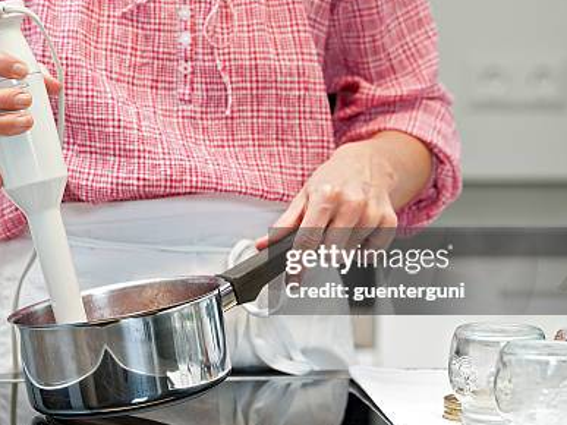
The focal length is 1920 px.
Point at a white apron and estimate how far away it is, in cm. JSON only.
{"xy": [138, 260], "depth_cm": 184.4}
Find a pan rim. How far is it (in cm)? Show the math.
Pixel: (122, 317)
Edge pixels: (10, 323), (227, 282)
Size in pixels = √((227 − 10)² + (323 − 282)²) = 221 px
Physical size ≈ 17.4 cm
Depth = focal length × physical size / size in pixels = 1920 × 17.4 / 221 = 151.2 cm
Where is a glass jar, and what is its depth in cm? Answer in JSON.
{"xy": [482, 374], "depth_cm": 141.5}
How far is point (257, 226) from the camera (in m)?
1.85
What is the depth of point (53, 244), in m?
1.52
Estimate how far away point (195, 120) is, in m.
1.86
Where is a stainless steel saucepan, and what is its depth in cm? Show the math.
Pixel: (139, 340)
Edge pixels: (28, 384), (283, 270)
Size in pixels = √((283 − 28)² + (384 − 270)²) = 279 px
Physical size ≈ 20.7 cm
Depth = focal length × physical size / size in pixels = 1920 × 20.7 / 279 = 142.5 cm
